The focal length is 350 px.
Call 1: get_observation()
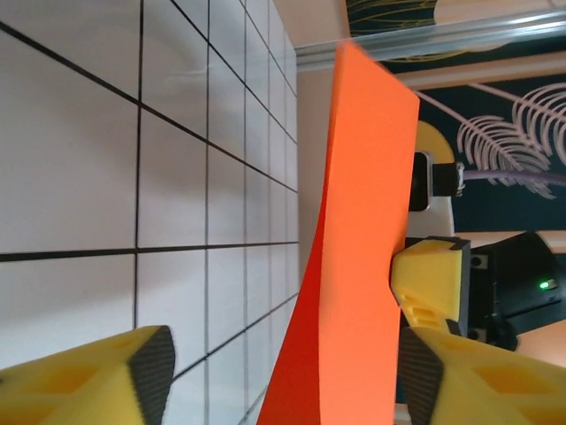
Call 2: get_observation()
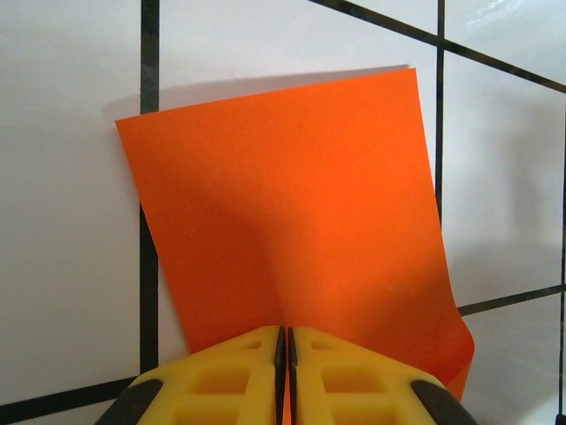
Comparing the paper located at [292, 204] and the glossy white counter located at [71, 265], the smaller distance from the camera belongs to the glossy white counter.
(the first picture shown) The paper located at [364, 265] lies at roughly 150 millimetres from the camera.
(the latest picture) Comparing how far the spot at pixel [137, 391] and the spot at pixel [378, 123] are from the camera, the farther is the spot at pixel [378, 123].
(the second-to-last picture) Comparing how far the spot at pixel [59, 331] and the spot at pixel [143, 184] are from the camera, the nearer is the spot at pixel [59, 331].
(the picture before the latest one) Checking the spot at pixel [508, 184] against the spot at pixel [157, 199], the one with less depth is the spot at pixel [157, 199].
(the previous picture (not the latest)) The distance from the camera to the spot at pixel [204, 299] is 321 millimetres.
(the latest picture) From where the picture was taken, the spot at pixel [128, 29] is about 75 millimetres away.
